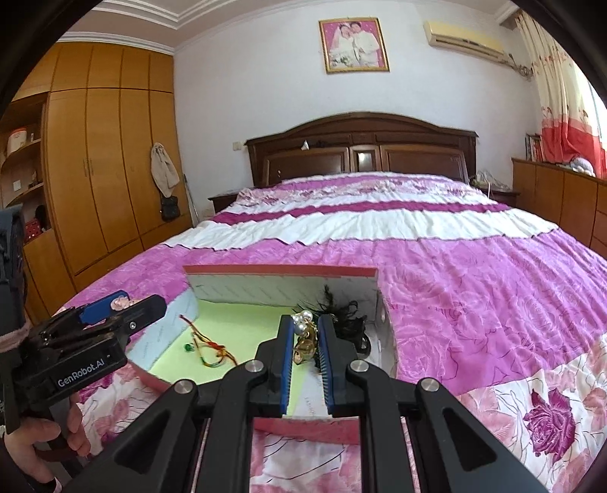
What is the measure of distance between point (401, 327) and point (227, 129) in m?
2.325

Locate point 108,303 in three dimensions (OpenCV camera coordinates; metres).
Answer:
(-0.185, 0.037, 0.160)

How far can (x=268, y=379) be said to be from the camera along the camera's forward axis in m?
0.071

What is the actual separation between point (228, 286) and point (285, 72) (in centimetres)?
215.4

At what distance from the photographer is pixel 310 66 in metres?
1.498

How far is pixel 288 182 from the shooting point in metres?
1.583

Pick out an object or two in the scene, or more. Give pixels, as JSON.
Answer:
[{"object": "gold pearl brooch", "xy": [305, 338]}]

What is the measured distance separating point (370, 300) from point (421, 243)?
31.0 cm

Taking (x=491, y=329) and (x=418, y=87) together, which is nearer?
(x=491, y=329)

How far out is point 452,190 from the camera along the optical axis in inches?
44.05

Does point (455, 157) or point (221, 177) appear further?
point (221, 177)

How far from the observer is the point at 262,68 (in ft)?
5.165

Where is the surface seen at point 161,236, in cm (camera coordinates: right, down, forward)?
(-141.3, -26.9, 198.1)

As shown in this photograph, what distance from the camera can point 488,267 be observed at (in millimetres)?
335

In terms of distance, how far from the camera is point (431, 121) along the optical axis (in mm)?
1486

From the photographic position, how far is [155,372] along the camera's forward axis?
0.745 feet

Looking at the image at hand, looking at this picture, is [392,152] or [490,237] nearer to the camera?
[490,237]

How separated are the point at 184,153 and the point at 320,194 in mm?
1829
